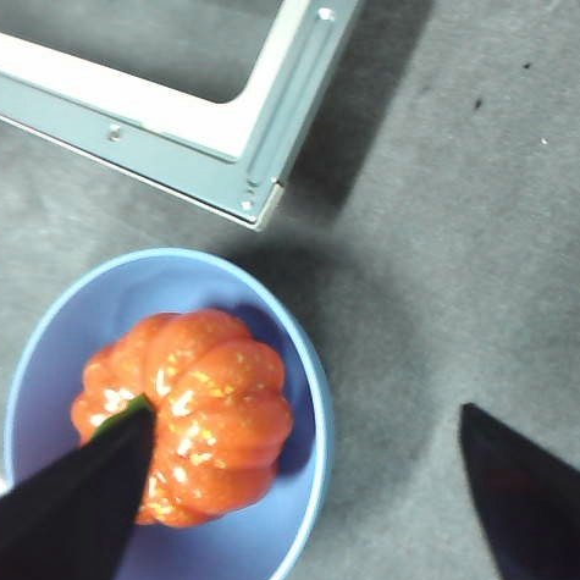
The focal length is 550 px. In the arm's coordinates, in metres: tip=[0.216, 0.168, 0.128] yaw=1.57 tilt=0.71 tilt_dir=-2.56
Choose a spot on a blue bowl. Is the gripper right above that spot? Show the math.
Blue bowl: at (250, 546)
Spot straight below the gripper: (418, 418)
Offset right in the image ≈ -0.061 m
Offset up in the image ≈ -0.049 m
Image right, in the arm's axes = (cos(yaw), sin(yaw)) = (cos(1.57), sin(1.57)) = (0.001, 1.000)
Image up, in the arm's axes = (-sin(yaw), cos(yaw)) = (-1.000, 0.001)
Move = offset right * image right + offset up * image up = -0.061 * (0.001, 1.000) + (-0.049) * (-1.000, 0.001) = (0.049, -0.061) m
Goal = tip + move = (0.216, 0.168) + (0.049, -0.061) = (0.265, 0.107) m
Distance to move = sqrt(0.049^2 + (-0.061)^2) = 0.078 m
Lined up (within 0.02 m)? 0.078 >= 0.02, so no
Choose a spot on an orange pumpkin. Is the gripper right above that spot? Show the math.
Orange pumpkin: at (213, 381)
Spot straight below the gripper: (418, 418)
Offset right in the image ≈ -0.056 m
Offset up in the image ≈ 0.012 m
Image right, in the arm's axes = (cos(yaw), sin(yaw)) = (cos(1.57), sin(1.57)) = (0.001, 1.000)
Image up, in the arm's axes = (-sin(yaw), cos(yaw)) = (-1.000, 0.001)
Move = offset right * image right + offset up * image up = -0.056 * (0.001, 1.000) + 0.012 * (-1.000, 0.001) = (-0.012, -0.056) m
Goal = tip + move = (0.216, 0.168) + (-0.012, -0.056) = (0.204, 0.112) m
Distance to move = sqrt((-0.012)^2 + (-0.056)^2) = 0.057 m
Lined up (within 0.02 m)? 0.057 >= 0.02, so no
